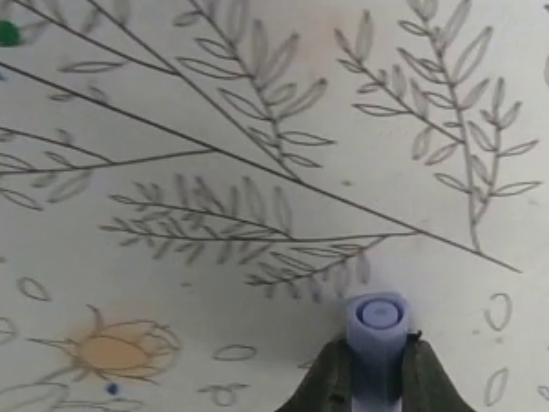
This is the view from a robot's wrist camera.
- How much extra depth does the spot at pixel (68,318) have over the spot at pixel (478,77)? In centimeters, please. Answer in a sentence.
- Depth difference is 2.7 cm.
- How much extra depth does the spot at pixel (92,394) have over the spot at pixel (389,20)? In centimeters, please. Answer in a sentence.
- Depth difference is 4.5 cm.
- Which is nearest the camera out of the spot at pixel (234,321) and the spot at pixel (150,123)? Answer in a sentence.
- That would be the spot at pixel (150,123).
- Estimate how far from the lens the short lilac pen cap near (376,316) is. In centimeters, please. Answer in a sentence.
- I'd say 13.6 cm.
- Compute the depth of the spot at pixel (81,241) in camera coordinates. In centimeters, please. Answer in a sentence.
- Its depth is about 12.9 cm.
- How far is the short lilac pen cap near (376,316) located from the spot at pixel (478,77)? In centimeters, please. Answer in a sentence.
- The distance is about 5.0 cm.
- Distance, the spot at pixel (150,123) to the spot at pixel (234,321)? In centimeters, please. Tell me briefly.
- Best guess: 4.5 cm.
